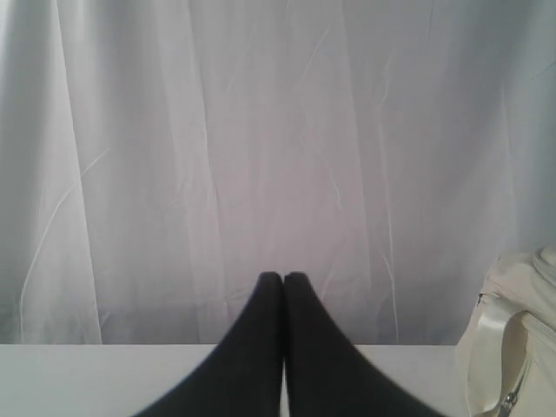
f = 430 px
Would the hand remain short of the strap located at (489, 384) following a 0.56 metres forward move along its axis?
no
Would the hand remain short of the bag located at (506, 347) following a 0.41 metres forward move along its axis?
no
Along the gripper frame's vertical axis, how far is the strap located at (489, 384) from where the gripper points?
down 0.274 metres
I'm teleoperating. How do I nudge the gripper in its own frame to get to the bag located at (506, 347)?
right 0.231 metres, down 0.231 metres, forward 0.253 metres
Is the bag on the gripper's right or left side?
right
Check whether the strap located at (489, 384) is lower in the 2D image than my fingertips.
yes
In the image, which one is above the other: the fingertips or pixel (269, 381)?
the fingertips
